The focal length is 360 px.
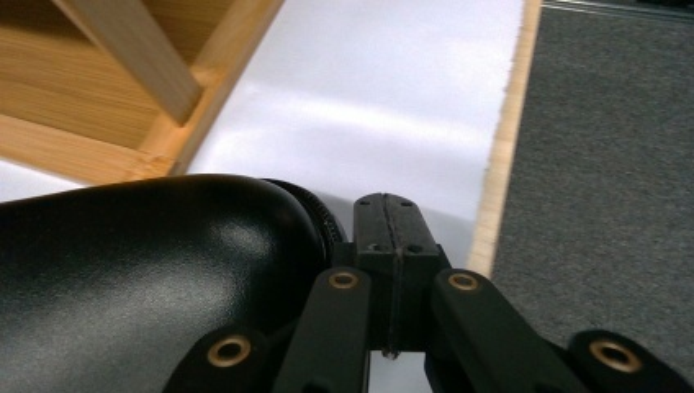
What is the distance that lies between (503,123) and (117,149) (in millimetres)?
170

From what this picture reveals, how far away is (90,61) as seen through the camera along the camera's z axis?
7.58 inches

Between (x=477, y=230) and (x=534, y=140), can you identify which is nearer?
(x=477, y=230)

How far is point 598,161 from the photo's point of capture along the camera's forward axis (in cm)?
80.1

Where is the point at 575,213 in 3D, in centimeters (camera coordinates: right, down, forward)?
(49.5, 3.8, 76.4)

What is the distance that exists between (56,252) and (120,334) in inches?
1.26

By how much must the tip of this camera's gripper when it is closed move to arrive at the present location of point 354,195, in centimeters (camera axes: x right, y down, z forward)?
(-0.6, -0.7, 3.3)

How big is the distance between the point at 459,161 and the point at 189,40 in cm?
15.3

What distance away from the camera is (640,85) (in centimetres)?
85.6

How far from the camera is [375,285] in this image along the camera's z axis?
7.8 cm

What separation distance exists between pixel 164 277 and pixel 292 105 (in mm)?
97

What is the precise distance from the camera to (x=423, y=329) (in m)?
0.079

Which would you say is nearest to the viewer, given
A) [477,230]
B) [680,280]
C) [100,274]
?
[100,274]

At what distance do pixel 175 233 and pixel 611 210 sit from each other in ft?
2.955

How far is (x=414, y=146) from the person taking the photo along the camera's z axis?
150 mm

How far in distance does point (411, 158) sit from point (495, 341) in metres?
0.101

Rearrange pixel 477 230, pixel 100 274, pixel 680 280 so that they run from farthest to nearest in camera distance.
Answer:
pixel 680 280, pixel 477 230, pixel 100 274

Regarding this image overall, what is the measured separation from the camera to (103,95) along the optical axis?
0.593ft

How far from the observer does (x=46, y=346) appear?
9.1cm

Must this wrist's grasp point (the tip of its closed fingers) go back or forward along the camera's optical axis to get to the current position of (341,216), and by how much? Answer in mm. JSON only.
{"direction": "forward", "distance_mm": 28}

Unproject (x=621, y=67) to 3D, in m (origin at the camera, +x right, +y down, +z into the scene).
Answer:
(0.686, -0.320, 0.881)

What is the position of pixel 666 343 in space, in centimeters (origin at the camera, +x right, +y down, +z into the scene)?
(59.4, 27.2, 65.6)

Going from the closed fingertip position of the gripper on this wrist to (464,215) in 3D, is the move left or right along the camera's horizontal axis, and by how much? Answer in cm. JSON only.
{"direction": "right", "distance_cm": 3.6}

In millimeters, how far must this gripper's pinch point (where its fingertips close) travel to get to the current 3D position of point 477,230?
47

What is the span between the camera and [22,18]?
215 millimetres

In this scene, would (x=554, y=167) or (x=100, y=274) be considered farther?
(x=554, y=167)

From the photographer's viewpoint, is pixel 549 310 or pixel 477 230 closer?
pixel 477 230
